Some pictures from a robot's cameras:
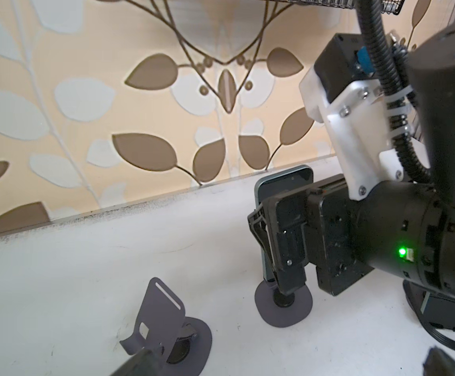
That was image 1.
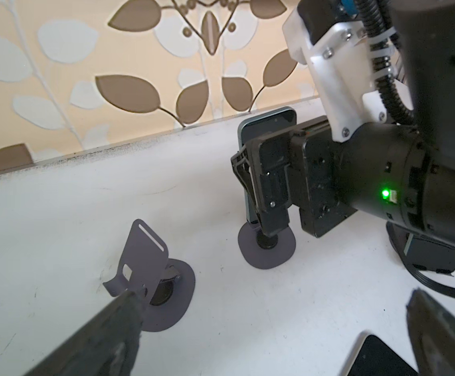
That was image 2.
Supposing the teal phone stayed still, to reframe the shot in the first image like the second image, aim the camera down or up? down
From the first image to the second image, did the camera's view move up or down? down
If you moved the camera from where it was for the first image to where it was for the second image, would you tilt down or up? down
